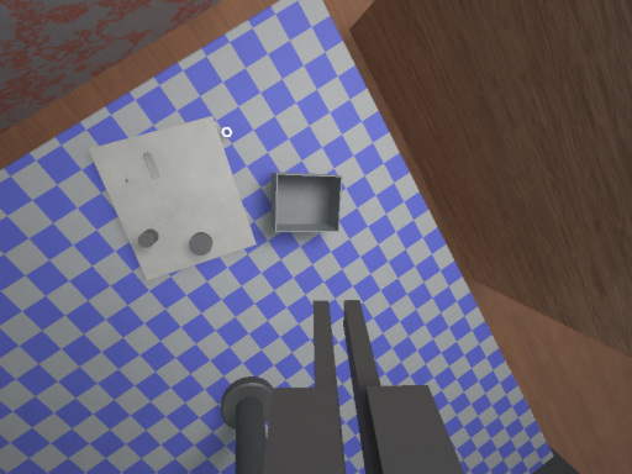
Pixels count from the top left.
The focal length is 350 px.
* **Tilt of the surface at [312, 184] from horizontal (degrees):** 0
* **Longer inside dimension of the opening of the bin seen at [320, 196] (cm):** 9
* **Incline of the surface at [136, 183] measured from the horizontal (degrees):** 0
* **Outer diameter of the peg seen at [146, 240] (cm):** 2
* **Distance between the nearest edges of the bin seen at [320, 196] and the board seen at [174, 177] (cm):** 3
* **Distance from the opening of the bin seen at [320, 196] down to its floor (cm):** 6
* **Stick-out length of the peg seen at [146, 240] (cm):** 3
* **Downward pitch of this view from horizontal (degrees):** 72
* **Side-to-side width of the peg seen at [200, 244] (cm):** 3
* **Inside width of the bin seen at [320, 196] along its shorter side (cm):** 8
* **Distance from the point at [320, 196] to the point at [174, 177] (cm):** 21
